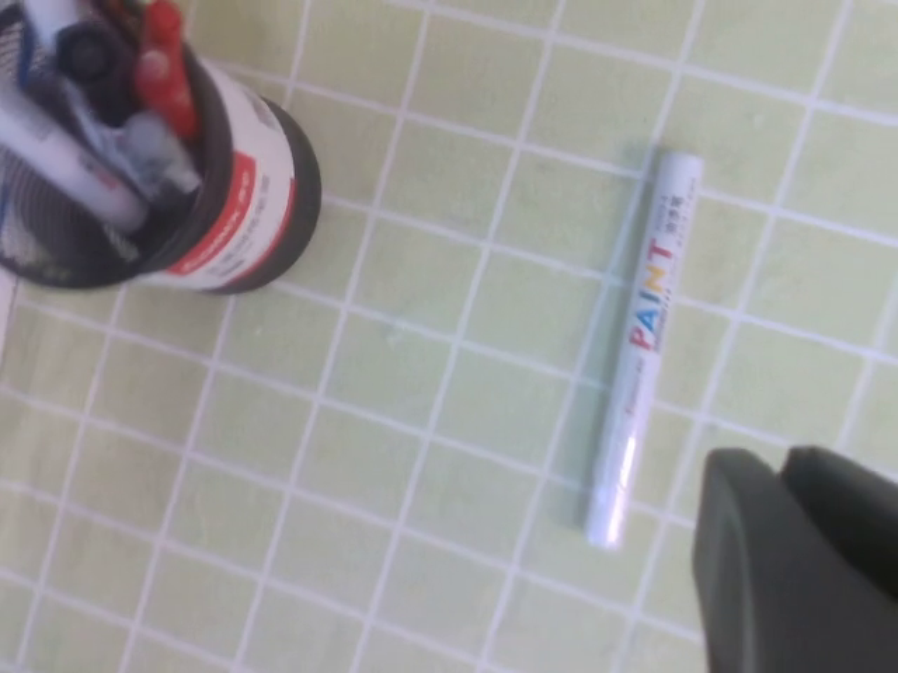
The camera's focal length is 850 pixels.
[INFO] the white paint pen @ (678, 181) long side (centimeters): 14.8
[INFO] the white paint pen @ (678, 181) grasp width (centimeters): 1.5
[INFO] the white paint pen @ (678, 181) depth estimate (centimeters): 31.2
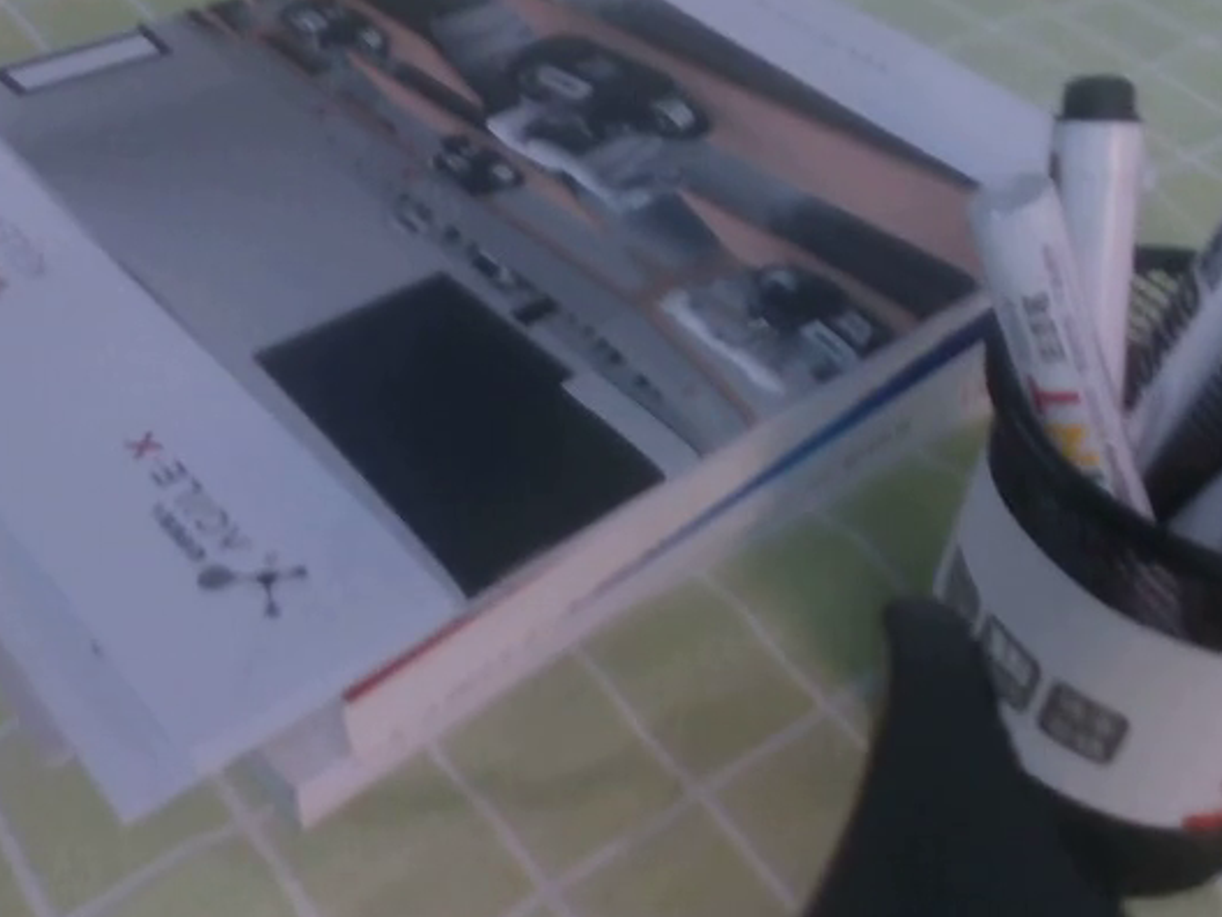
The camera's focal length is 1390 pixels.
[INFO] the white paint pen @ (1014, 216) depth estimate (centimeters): 22.3
